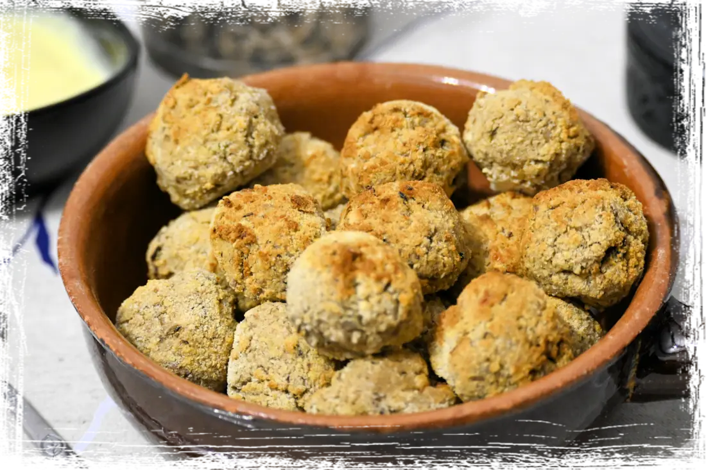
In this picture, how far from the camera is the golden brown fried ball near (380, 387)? 0.325m from the camera.
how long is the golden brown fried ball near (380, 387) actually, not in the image It comes to about 0.040m.
